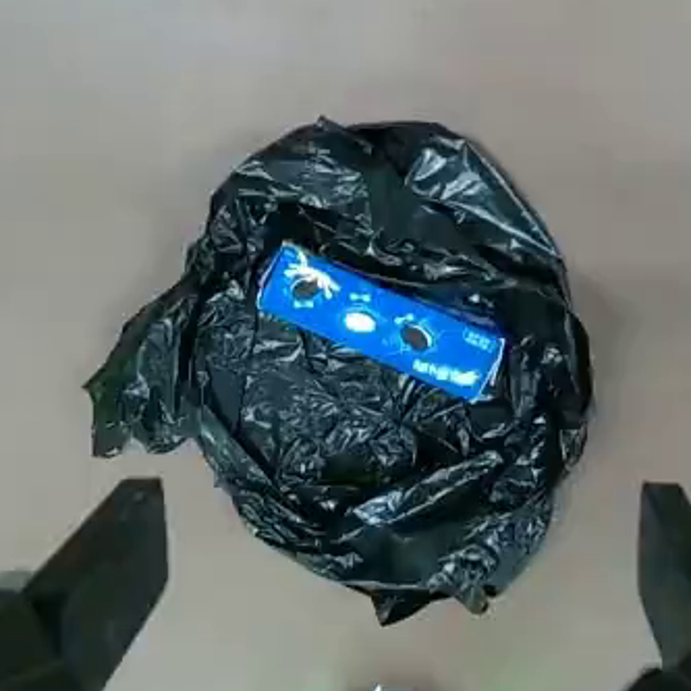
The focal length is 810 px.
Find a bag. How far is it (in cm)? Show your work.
Pixel: (366, 370)
Edges: (266, 543), (491, 160)
Size in pixels = sqrt((491 - 266)^2 + (543 - 160)^2) = 444 px
True size: about 35.8 cm
Distance = focal length * true size / size in pixels = 810 * 35.8 / 444 = 65.3 cm
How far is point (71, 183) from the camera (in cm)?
62.6
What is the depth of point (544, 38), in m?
0.60
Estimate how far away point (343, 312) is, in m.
0.58
